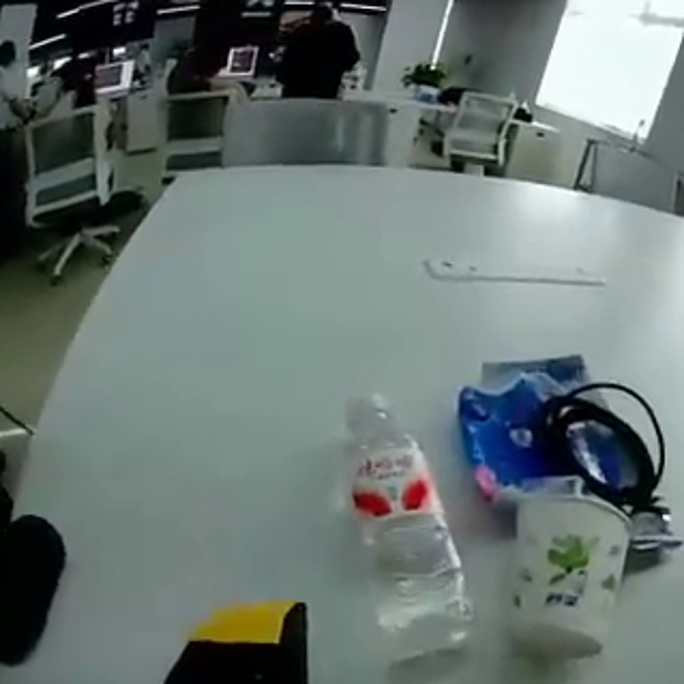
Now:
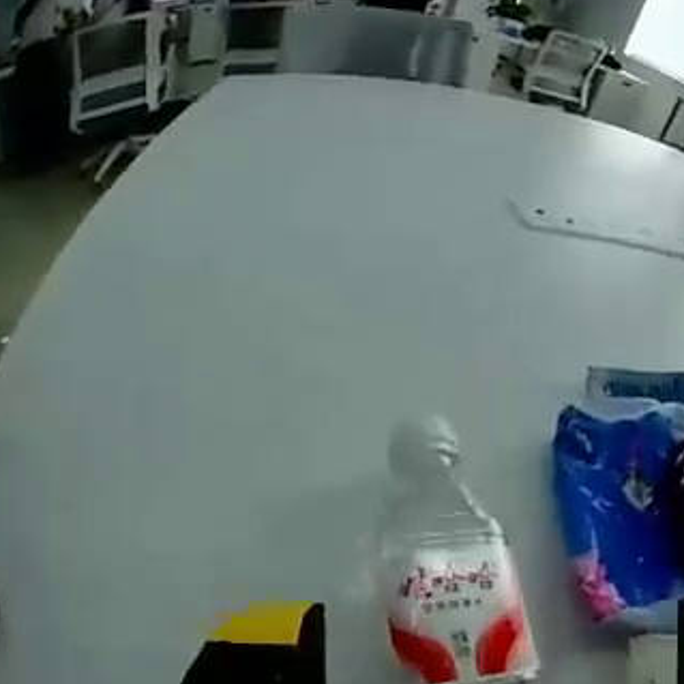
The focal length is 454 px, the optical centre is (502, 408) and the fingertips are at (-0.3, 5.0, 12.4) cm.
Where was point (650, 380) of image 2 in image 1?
[530, 366]
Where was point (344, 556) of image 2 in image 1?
[316, 493]
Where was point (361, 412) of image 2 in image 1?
[324, 405]
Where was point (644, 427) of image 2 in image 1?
[518, 391]
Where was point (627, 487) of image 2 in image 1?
[512, 434]
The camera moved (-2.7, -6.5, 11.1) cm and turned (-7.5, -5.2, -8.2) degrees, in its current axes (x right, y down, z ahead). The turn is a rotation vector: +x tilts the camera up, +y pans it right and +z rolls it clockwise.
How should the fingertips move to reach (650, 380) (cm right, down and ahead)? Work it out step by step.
Match in image 1: (530, 366)
Lens distortion: too large to triangulate
Depth by eye ≈ 28.5 cm
Right of the camera ≈ 9.7 cm
Down from the camera ≈ -1.8 cm
Offset = (right, down, depth) - fingertips = (9.7, -1.8, 28.5) - (-0.3, 5.0, 12.4) = (10.0, -6.8, 16.1) cm
Between the fingers? no
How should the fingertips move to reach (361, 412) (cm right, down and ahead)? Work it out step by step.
Match in image 1: (324, 405)
Lens distortion: small
Without the rotation = (324, 405) rotated by (7.5, 5.2, 8.2) degrees = (374, 324)
Disparity in y = 324 - 412 = -88 px
Pixels from centre = 324 - 408 = -84 px
Depth = (focal length × move down - pixels from centre × move ahead) / disparity = (454 × (-6.5) - (-84) × 11.1) / (-88) = (-2951 - (-932.4)) / (-88) = -2018.6 / (-88) = 22.9 cm
Right of the camera ≈ -7.4 cm
Down from the camera ≈ 0.2 cm
Offset = (right, down, depth) - fingertips = (-7.4, 0.2, 22.9) - (-0.3, 5.0, 12.4) = (-7.1, -4.8, 10.5) cm
Between the fingers? no
